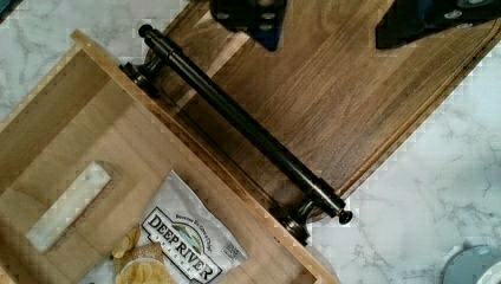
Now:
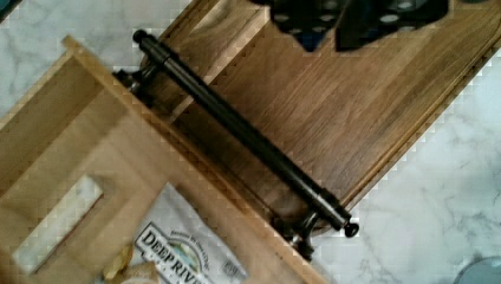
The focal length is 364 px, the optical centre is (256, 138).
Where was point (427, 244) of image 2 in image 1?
[418, 232]
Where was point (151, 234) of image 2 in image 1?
[157, 218]
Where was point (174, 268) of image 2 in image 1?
[178, 249]
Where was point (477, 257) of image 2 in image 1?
[467, 245]
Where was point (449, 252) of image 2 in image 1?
[439, 240]
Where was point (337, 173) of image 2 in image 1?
[334, 164]
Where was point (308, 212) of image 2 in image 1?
[305, 200]
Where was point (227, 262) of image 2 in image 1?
[228, 244]
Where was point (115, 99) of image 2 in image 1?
[121, 90]
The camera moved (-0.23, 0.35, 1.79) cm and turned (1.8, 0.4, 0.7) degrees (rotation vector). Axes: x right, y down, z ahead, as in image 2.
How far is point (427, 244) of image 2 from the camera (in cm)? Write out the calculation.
Match in image 1: (418, 232)
Lens distortion: small
Without the rotation = (418, 232) rotated by (-1.8, -0.4, -0.7) degrees = (418, 242)
Parallax in x = 418 - 427 = -9 px, too small to triangulate
Depth: about 41.5 cm
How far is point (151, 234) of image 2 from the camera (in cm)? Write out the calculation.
Match in image 1: (157, 218)
Lens distortion: small
Without the rotation = (157, 218) rotated by (-1.8, -0.4, -0.7) degrees = (155, 231)
Parallax in x = 155 - 151 = 4 px, too small to triangulate
Depth: about 38.3 cm
